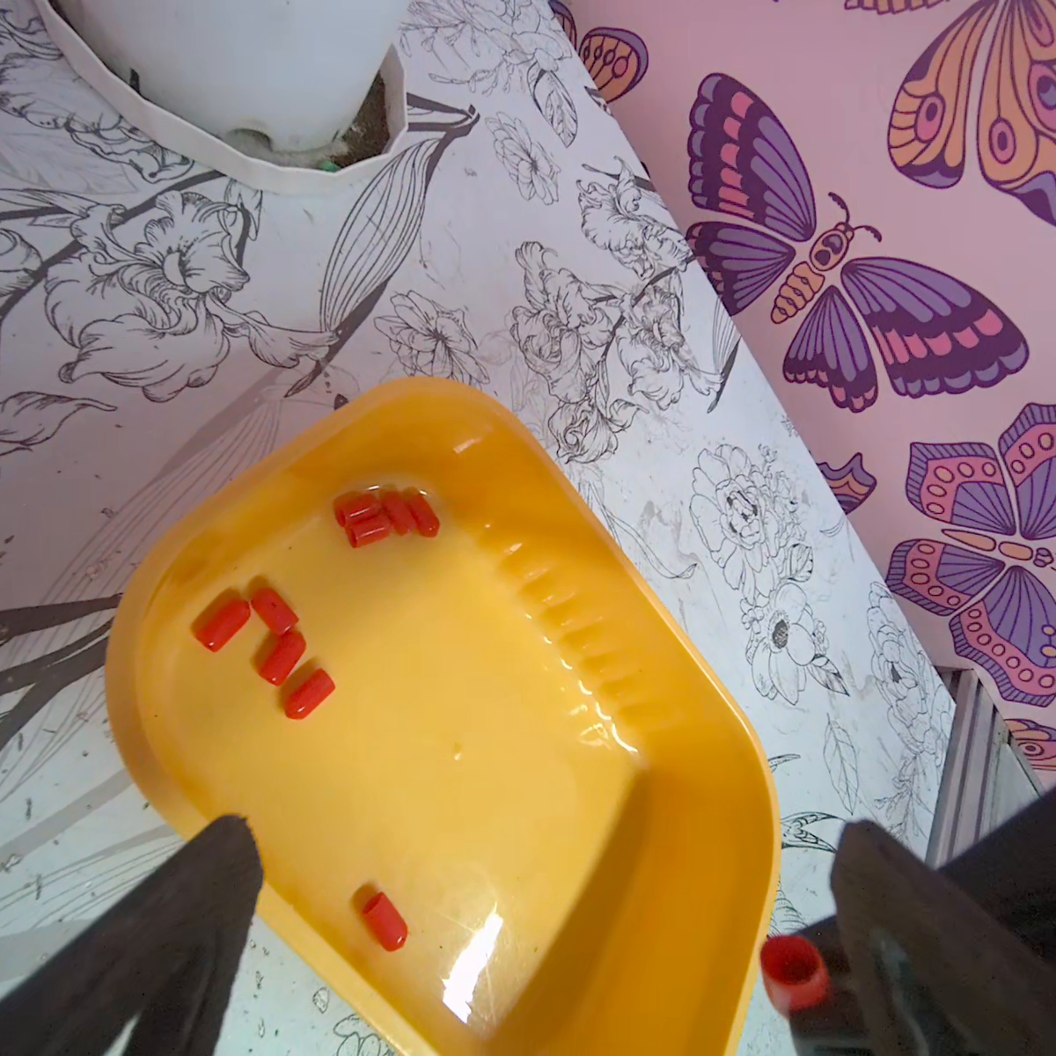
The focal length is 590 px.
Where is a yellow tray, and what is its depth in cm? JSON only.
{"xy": [527, 772], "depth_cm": 26.5}
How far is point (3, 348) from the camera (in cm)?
20.1
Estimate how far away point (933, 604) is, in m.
0.580
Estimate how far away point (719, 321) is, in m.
0.500
